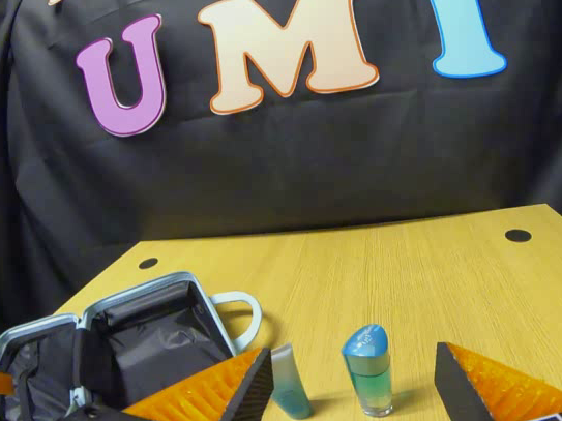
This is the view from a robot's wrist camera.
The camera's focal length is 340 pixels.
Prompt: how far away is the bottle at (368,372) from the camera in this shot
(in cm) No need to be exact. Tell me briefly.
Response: The depth of the bottle at (368,372) is 26 centimeters.

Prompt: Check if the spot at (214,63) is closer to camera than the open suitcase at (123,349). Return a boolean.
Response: false

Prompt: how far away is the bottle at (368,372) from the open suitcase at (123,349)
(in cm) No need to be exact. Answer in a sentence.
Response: The 3D distance between the open suitcase at (123,349) and the bottle at (368,372) comes to 41 centimeters.

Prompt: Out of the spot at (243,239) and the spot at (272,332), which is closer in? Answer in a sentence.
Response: Of the spot at (243,239) and the spot at (272,332), the camera is closer to the spot at (272,332).

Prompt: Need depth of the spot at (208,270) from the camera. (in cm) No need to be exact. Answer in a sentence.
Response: Looking through the camera, the spot at (208,270) is about 70 centimeters away.

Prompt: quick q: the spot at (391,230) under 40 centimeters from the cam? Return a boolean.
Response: false

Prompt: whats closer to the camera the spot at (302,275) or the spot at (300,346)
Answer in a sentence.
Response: Looking at the spot at (302,275) and the spot at (300,346), what sits nearer the lens is the spot at (300,346).

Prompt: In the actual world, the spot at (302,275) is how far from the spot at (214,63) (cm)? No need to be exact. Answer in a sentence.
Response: A string stretched from the spot at (302,275) to the spot at (214,63) would measure 54 centimeters.

